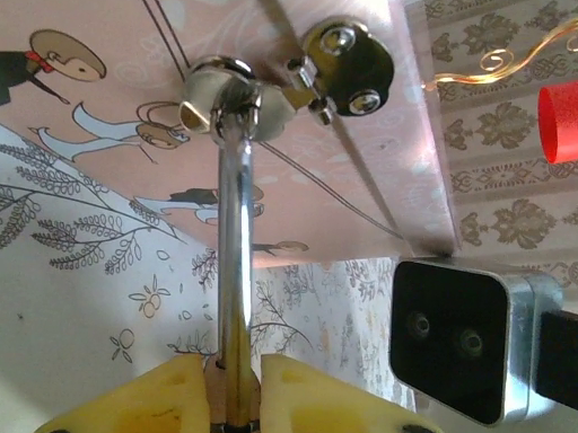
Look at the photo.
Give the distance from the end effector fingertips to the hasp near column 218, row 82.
61 millimetres
